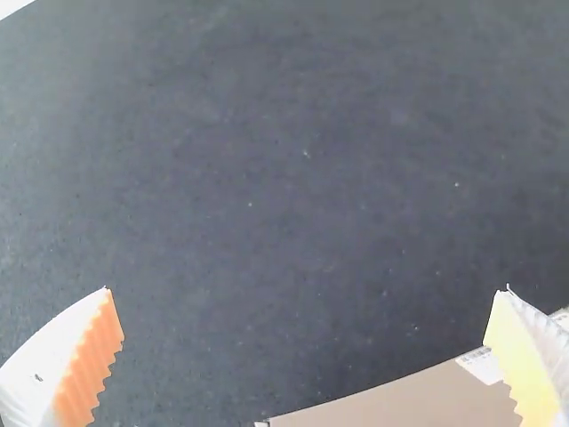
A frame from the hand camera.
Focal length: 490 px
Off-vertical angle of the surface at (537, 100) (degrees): 90
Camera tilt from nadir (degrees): 29
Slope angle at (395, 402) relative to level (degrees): 1
